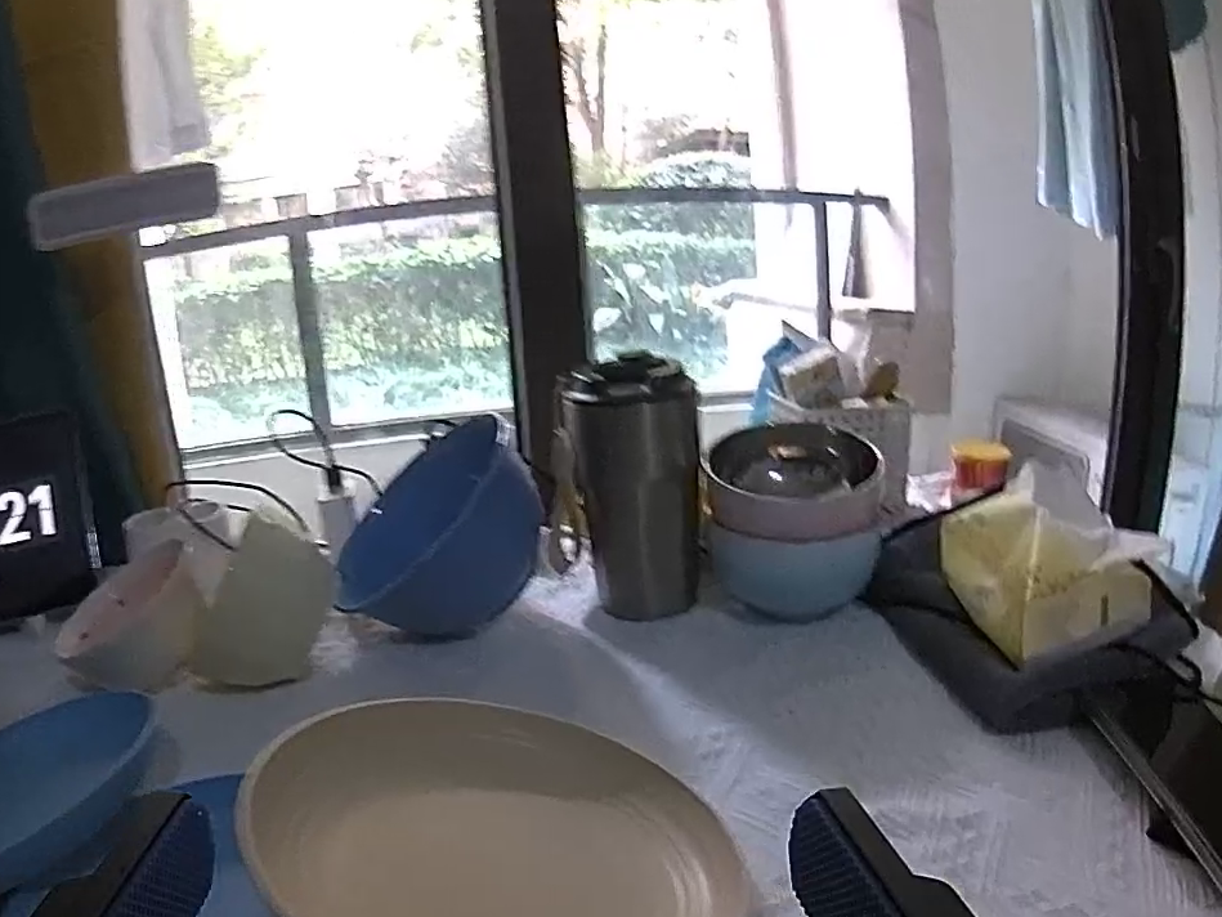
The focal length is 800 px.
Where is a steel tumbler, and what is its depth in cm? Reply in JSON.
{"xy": [635, 499], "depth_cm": 49.9}
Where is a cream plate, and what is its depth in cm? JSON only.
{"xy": [487, 879], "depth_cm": 29.2}
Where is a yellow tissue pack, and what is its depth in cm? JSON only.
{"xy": [1041, 589], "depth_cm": 35.1}
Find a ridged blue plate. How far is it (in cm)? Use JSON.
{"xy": [10, 808], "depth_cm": 36.4}
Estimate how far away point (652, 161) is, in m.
1.984
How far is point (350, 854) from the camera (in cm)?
28.7
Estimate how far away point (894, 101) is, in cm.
182.7
